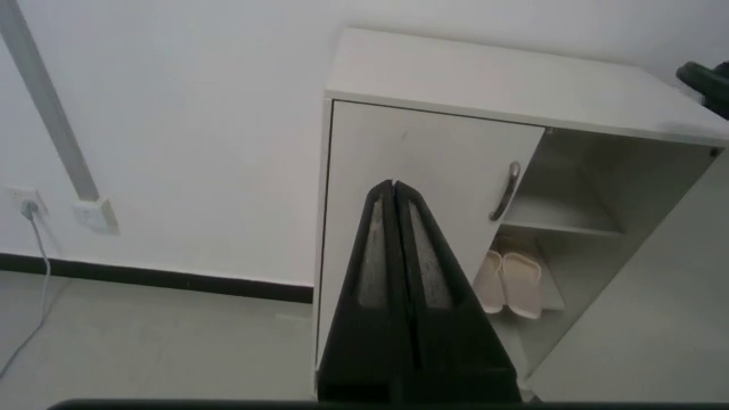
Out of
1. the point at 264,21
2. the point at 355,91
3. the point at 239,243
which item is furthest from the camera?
the point at 239,243

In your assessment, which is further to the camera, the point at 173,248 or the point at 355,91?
the point at 173,248

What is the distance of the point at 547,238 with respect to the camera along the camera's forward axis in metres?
0.787

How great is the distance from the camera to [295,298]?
3.284 feet

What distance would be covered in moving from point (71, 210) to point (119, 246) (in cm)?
13.0

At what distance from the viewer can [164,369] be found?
2.776 ft

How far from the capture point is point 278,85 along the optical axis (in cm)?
64.2

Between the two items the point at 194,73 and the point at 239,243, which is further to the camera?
the point at 239,243

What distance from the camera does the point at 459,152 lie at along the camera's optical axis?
0.407m

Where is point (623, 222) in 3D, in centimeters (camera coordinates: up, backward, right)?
(-2.1, -56.9, 40.7)

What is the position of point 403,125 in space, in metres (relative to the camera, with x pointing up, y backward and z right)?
(0.087, -0.387, 0.044)

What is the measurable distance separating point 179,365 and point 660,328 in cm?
93.1

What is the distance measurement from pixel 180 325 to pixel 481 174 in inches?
33.07

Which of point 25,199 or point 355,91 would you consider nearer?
point 355,91

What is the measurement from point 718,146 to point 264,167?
2.225 ft

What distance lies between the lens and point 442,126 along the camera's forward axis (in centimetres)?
38.8

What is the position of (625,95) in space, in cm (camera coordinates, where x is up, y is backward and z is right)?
(14.7, -47.1, 34.0)

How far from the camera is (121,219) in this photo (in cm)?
85.3

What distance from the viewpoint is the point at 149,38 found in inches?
23.63

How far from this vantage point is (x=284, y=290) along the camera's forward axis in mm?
983

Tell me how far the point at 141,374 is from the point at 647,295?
0.989 metres

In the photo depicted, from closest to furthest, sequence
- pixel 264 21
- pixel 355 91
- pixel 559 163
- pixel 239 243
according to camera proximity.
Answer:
pixel 355 91, pixel 264 21, pixel 559 163, pixel 239 243

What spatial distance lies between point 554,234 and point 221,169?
69.5 centimetres
